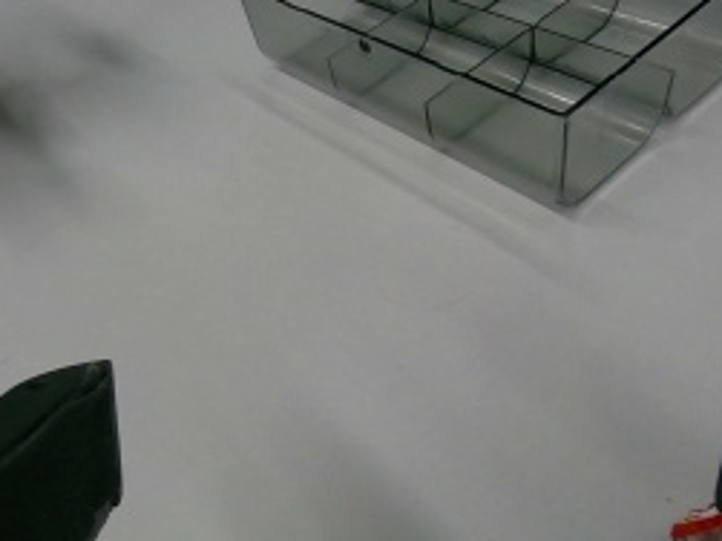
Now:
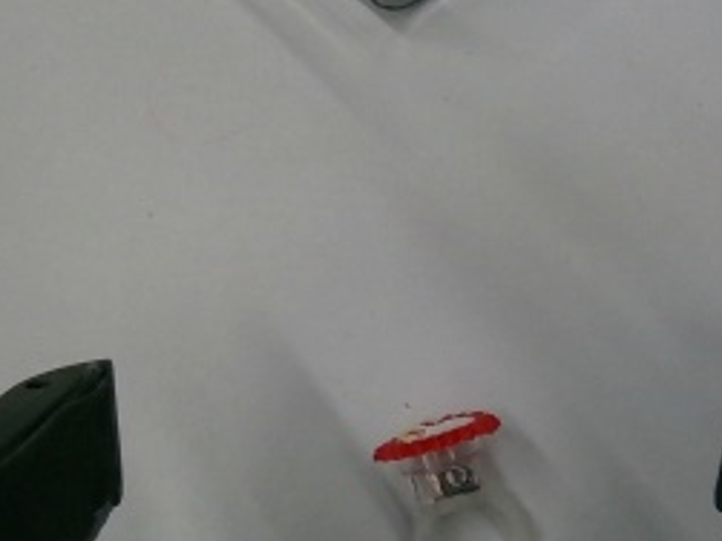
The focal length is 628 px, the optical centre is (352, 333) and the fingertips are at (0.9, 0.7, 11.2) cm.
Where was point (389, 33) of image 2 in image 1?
[564, 222]
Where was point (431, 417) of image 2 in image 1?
[696, 507]
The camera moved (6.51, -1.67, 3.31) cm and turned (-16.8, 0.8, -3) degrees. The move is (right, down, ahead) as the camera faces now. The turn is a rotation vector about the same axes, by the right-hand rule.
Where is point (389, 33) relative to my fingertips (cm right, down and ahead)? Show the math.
In image 1: (564, 222)
Lens distortion: small
Corrected for the turn = (564, 222) rotated by (16.8, -0.8, 3) degrees = (586, 29)
Parallax in x = 586 − 389 = 197 px
Pixels from centre = 586 − 352 = 234 px
Depth = (focal length × move right − pixels from centre × move ahead) ÷ parallax = (628 × 6.51 − 234 × 3.31) ÷ 197 = (4088.28 − 774.54) ÷ 197 = 3313.74 ÷ 197 = 16.8 cm
Right of the camera = (x − centre x) × depth ÷ focal length = (389 − 352) × 16.8 ÷ 628 = 1.0 cm
Down from the camera = (y − centre y) × depth ÷ focal length = (33 − 333) × 16.8 ÷ 628 = -8.0 cm
Offset = (right, down, depth) − fingertips = (1.0, -8.0, 16.8) − (0.9, 0.7, 11.2) = (0.1, -8.7, 5.6) cm
Between the fingers? no
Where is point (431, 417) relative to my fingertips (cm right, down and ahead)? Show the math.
In image 1: (696, 507)
Lens distortion: small
Corrected for the turn = (696, 507) rotated by (16.8, -0.8, 3) degrees = (667, 335)
Parallax in x = 667 − 431 = 236 px
Pixels from centre = 667 − 352 = 315 px
Depth = (focal length × move right − pixels from centre × move ahead) ÷ parallax = (628 × 6.51 − 315 × 3.31) ÷ 236 = (4088.28 − 1042.65) ÷ 236 = 3045.63 ÷ 236 = 12.9 cm
Right of the camera = (x − centre x) × depth ÷ focal length = (431 − 352) × 12.9 ÷ 628 = 1.6 cm
Down from the camera = (y − centre y) × depth ÷ focal length = (417 − 333) × 12.9 ÷ 628 = 1.7 cm
Offset = (right, down, depth) − fingertips = (1.6, 1.7, 12.9) − (0.9, 0.7, 11.2) = (0.7, 1.0, 1.7) cm
Between the fingers? maybe
